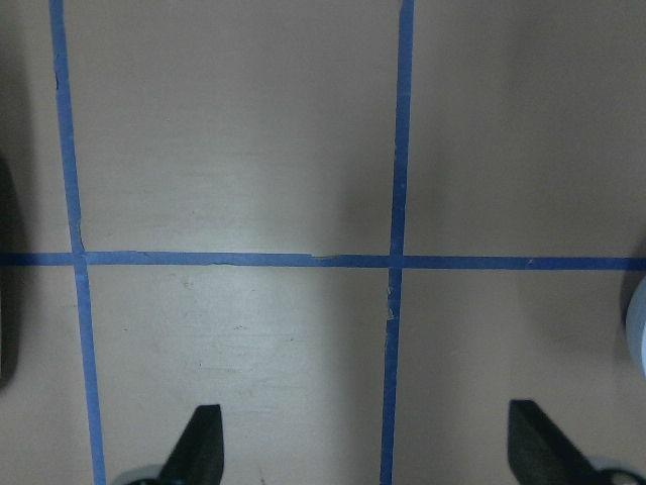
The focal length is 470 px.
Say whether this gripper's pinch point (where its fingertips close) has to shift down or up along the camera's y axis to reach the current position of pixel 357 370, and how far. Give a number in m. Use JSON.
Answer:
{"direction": "down", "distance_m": 0.042}

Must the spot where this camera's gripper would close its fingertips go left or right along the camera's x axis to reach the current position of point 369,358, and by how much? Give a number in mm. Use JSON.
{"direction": "right", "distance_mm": 22}

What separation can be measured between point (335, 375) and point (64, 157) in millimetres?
262

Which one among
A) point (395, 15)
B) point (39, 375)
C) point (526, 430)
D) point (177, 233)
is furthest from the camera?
point (39, 375)

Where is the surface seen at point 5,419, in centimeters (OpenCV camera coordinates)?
(-26.4, 14.4, 38.3)

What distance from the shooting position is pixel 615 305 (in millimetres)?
359

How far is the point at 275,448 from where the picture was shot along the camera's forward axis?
38.5 cm

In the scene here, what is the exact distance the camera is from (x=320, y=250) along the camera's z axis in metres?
0.352

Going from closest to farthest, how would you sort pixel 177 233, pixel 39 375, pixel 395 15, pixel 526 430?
pixel 526 430, pixel 395 15, pixel 177 233, pixel 39 375

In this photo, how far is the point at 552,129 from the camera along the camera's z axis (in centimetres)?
33.3

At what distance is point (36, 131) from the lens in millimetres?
337

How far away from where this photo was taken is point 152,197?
345 mm

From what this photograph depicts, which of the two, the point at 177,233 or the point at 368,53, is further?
the point at 177,233

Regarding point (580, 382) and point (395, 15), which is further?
point (580, 382)

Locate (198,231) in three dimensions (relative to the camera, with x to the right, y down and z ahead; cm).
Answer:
(-9.5, -0.9, 35.0)

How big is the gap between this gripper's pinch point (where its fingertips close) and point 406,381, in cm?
22.5

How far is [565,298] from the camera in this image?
358 millimetres

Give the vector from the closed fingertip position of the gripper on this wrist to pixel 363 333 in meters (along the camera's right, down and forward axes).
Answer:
(0.017, 0.012, 0.205)

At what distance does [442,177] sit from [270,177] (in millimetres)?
126

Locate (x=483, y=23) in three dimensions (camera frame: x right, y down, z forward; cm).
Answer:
(10.8, -15.1, 32.0)

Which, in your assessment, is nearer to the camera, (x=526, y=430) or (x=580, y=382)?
(x=526, y=430)

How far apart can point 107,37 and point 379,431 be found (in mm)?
359

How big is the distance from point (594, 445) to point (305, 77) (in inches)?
14.58

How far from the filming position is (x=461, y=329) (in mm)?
364

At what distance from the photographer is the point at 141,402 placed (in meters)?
0.378

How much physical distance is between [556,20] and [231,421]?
15.10 inches

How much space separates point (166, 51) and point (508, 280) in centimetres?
29.9
